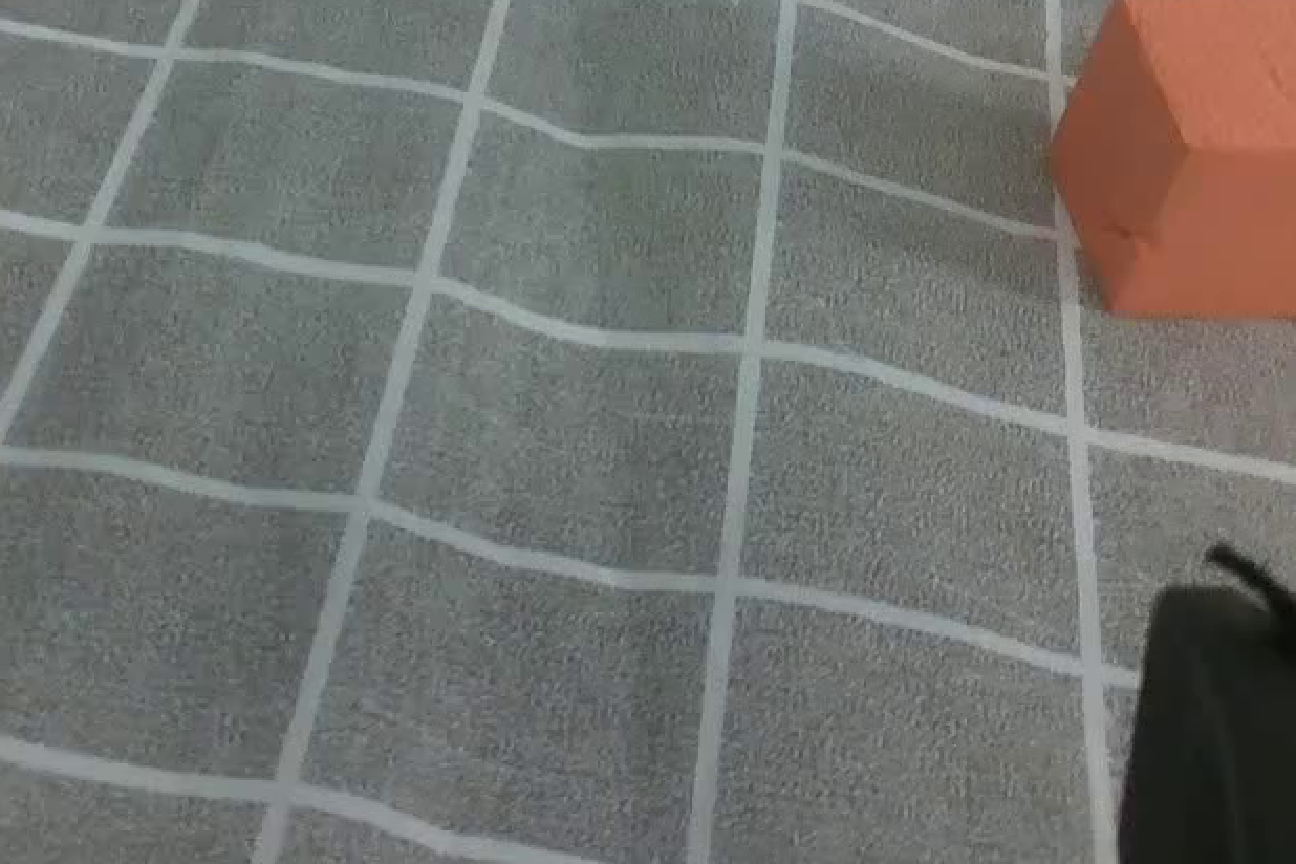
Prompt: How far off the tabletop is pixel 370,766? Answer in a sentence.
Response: It's 0.0cm up.

